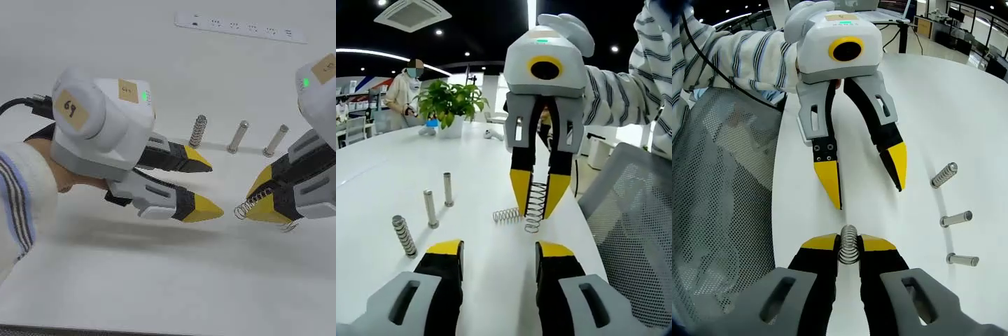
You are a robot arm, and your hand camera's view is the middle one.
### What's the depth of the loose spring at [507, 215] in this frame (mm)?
Close to 230 mm.

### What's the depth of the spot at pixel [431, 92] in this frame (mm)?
Close to 617 mm.

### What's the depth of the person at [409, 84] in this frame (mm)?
Close to 1116 mm.

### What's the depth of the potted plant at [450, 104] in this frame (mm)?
Close to 656 mm.

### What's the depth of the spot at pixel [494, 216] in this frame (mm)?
Close to 225 mm.

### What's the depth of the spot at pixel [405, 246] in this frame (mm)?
Close to 117 mm.

